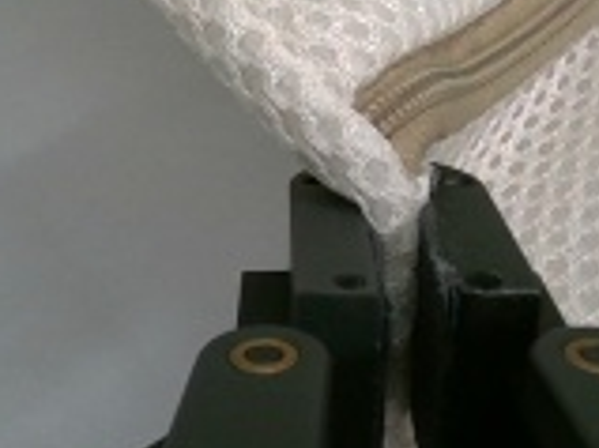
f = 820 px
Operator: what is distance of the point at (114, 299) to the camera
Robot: 16 cm
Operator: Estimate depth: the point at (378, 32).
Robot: 13 cm
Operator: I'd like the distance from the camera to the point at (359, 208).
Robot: 10 cm
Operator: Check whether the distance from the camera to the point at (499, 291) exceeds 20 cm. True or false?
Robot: false
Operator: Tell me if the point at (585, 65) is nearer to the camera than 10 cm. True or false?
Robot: false
